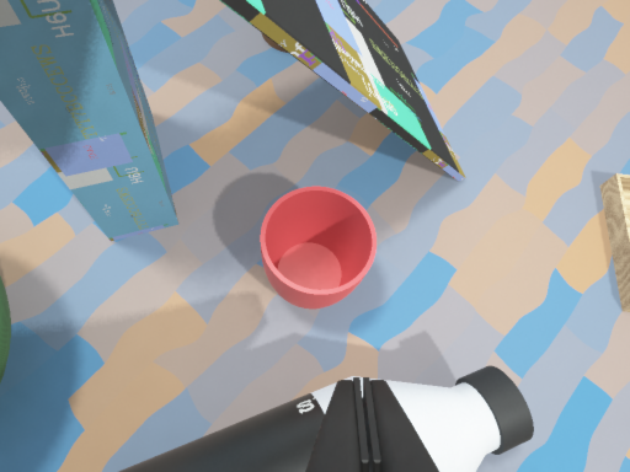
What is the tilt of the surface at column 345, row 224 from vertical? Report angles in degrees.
~5 degrees
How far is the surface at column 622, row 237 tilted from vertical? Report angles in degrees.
~1 degree
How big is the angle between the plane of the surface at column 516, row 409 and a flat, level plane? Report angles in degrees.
~7 degrees
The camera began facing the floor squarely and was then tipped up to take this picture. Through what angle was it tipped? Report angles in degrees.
~23 degrees
